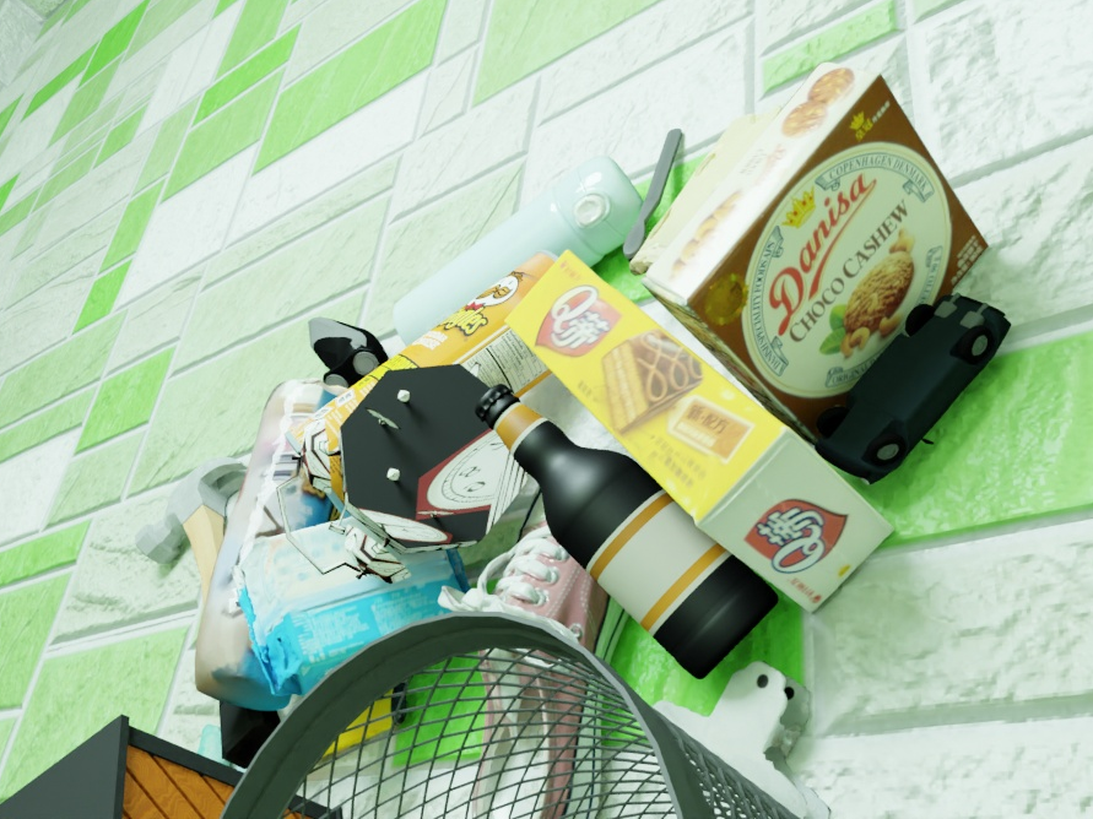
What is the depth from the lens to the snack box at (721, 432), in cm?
62.1
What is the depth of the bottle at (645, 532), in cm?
58.5
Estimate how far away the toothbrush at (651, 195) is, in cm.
79.1
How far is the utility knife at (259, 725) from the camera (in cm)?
75.7
